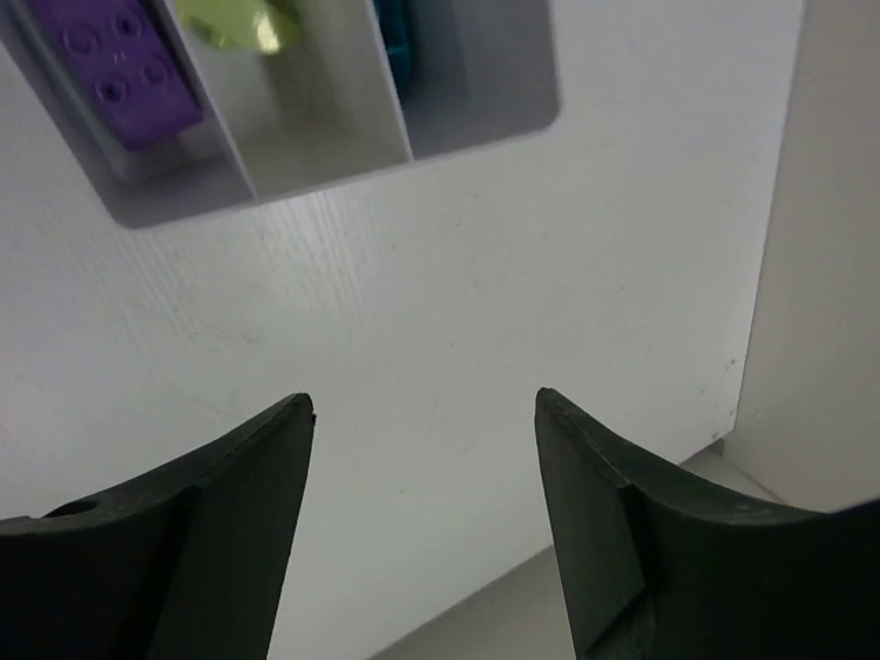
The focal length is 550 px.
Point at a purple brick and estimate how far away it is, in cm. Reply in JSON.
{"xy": [114, 51], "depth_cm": 18.7}
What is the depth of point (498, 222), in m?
0.346
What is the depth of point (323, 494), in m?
0.378
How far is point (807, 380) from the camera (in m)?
0.506
